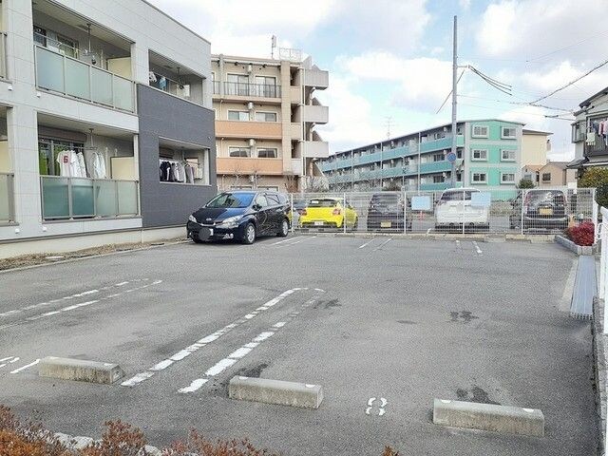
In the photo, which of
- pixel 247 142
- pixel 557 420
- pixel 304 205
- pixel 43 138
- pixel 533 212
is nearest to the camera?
pixel 557 420

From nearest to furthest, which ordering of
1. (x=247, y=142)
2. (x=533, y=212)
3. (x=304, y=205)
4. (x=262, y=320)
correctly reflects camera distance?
(x=262, y=320) → (x=533, y=212) → (x=304, y=205) → (x=247, y=142)

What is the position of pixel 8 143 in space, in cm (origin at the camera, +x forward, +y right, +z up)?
(1127, -678, 193)

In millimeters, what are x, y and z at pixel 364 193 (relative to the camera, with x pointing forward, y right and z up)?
(20797, 2548, 1465)

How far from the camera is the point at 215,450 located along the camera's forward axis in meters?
2.46

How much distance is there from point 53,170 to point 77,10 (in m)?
4.30

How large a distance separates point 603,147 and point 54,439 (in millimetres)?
39375

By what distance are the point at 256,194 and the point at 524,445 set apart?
14.0 m

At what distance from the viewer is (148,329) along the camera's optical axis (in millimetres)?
5805

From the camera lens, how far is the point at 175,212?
17.8m

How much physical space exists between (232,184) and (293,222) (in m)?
18.9

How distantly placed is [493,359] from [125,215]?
12932 mm

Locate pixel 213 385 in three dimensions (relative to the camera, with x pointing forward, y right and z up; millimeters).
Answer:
(4090, -754, -1306)

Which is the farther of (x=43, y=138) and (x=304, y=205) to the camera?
(x=304, y=205)

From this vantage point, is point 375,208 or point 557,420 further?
point 375,208

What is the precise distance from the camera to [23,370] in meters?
4.44

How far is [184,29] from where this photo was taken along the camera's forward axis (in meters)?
18.5

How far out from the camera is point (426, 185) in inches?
2430

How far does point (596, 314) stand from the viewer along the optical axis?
567 cm

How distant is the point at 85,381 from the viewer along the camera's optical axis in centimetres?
416

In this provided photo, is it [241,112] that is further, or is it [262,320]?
[241,112]

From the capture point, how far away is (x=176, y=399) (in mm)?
3814

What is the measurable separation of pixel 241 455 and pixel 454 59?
82.0 feet
